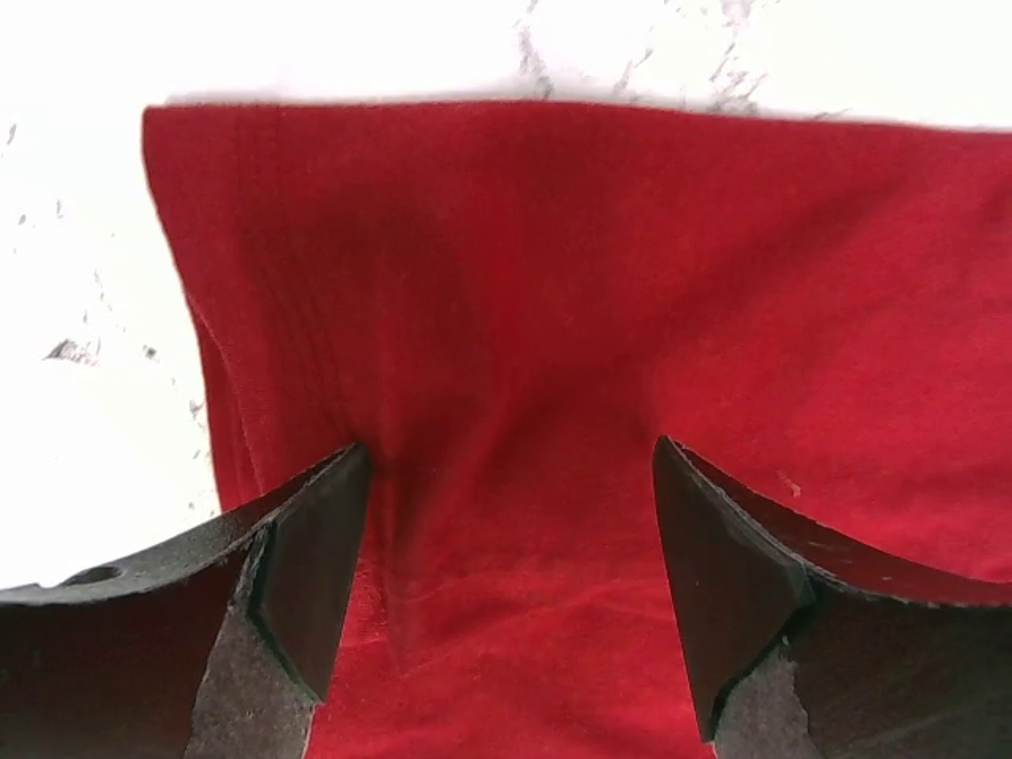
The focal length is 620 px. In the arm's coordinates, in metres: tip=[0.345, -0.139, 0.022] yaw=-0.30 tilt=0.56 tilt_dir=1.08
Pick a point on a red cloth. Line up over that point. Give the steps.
Red cloth: pixel (500, 293)
Going straight down, the gripper lands at: (506, 451)
Gap right in the picture ≈ -0.001 m
Gap up in the picture ≈ 0.040 m
Picture right, in the arm's axes = (cos(yaw), sin(yaw)) = (cos(-0.30), sin(-0.30)) = (0.955, -0.296)
Picture up, in the arm's axes = (-sin(yaw), cos(yaw)) = (0.296, 0.955)
Move = gap right × picture right + gap up × picture up = -0.001 × (0.955, -0.296) + 0.040 × (0.296, 0.955) = (0.011, 0.038) m
Target = tip + move = (0.345, -0.139) + (0.011, 0.038) = (0.356, -0.101) m
Length of the move = √(0.011² + 0.038²) = 0.040 m
Lined up to begin with (within 0.02 m)? 0.040 ≥ 0.02, so no
